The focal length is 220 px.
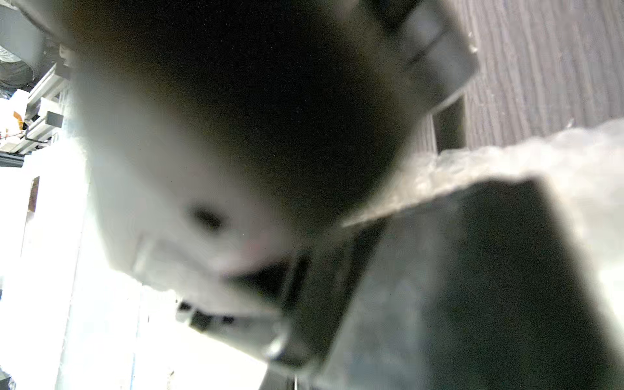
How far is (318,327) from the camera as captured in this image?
0.194ft

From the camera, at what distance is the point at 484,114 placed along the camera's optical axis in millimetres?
123

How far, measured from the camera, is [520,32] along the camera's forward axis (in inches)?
4.71

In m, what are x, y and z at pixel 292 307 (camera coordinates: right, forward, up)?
(-0.002, 0.044, -0.021)

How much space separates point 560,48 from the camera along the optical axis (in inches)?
4.37

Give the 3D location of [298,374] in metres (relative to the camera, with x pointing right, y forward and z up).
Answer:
(-0.001, 0.059, -0.045)

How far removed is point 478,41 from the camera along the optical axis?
0.13 metres

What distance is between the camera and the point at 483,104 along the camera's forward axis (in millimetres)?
124

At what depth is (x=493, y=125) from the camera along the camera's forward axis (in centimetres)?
12.0

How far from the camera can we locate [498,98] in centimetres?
12.1

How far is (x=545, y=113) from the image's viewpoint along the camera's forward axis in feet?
0.36
